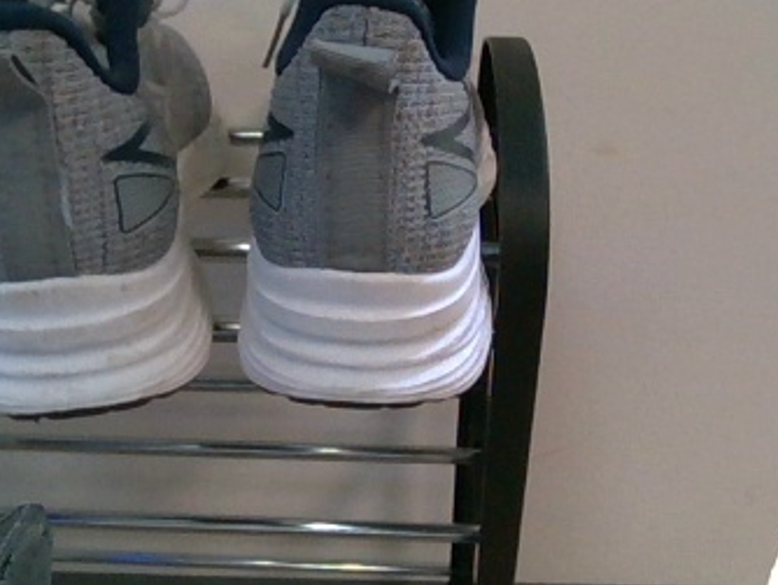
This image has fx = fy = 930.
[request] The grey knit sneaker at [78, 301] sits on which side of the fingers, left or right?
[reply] left
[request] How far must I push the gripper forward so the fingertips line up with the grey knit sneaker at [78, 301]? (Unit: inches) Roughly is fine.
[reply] around 7 inches
